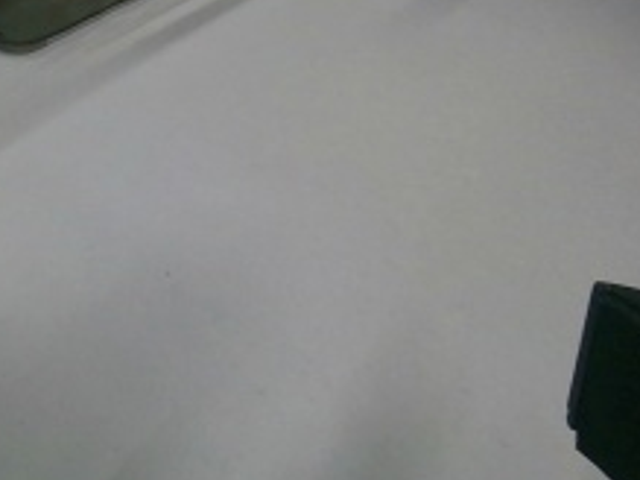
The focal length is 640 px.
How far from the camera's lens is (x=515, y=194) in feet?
0.719

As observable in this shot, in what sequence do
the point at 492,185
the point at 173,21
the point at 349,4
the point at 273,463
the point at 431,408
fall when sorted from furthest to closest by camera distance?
1. the point at 349,4
2. the point at 173,21
3. the point at 492,185
4. the point at 431,408
5. the point at 273,463

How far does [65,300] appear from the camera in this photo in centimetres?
14.7

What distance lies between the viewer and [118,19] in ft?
0.765

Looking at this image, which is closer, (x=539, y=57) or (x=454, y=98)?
(x=454, y=98)

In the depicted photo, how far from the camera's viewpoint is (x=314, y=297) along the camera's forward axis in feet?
0.554

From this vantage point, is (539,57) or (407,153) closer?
(407,153)

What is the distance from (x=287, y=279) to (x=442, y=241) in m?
0.052

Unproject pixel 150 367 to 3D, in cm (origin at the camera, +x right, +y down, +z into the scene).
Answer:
(-3.9, 3.0, 14.2)

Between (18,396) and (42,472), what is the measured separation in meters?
0.018

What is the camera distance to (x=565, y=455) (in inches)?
6.19

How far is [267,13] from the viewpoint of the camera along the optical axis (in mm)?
263

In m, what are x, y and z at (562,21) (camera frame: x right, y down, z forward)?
(0.108, -0.099, 0.317)

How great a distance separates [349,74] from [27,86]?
11.6 cm

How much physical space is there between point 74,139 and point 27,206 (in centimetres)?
3.1

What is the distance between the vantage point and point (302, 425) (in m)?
0.143

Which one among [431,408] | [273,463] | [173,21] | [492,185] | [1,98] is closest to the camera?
[273,463]

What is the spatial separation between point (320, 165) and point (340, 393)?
80mm

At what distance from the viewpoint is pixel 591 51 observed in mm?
301

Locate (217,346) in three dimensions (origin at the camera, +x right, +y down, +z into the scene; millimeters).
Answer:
(-25, 26, 151)

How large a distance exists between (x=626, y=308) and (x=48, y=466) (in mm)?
105

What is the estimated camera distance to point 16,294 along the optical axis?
145mm

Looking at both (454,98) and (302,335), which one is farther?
(454,98)
